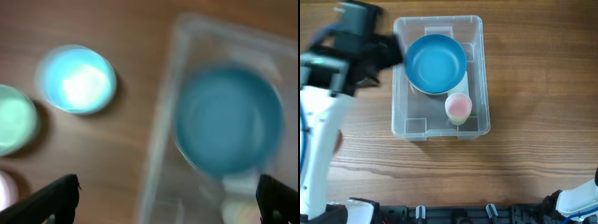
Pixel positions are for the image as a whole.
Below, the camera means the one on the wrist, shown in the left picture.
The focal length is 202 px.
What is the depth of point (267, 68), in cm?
46.6
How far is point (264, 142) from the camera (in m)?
0.377
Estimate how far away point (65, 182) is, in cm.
8.4
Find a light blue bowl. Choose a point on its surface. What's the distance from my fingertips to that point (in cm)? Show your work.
Where the fingertips would meet: pixel (167, 184), depth ≈ 9.5 cm
Light blue bowl: pixel (76, 79), depth ≈ 40.3 cm
Forward = object depth - fingertip depth = 40.3 - 9.5 = 30.8 cm
Right of the fingertips ≈ -18.6 cm
Down from the fingertips ≈ -10.0 cm
Straight-line distance = sqrt(forward^2 + right^2 + down^2) = sqrt(30.8^2 + (-18.6)^2 + (-10.0)^2) = 37.3 cm
